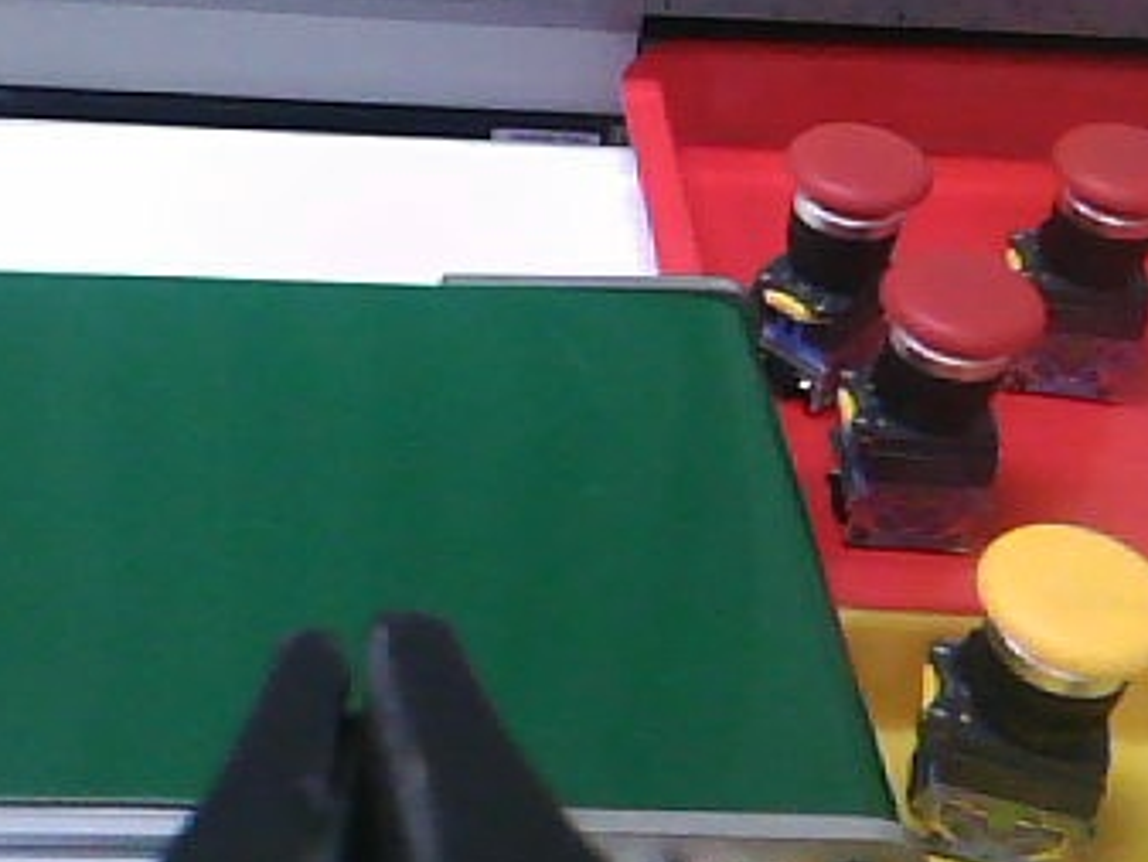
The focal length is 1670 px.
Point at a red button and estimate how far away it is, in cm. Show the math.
Position in the image: (856, 168)
Endpoints: (792, 172), (928, 172)
Apparent span = 928 − 792 = 136 px
Actual span ≈ 3.5 cm
Distance = focal length × actual span ÷ apparent span = 1670 × 3.5 ÷ 136 = 43.0 cm
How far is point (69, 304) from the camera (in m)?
0.401
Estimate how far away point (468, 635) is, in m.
0.329
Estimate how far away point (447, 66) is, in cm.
58.4
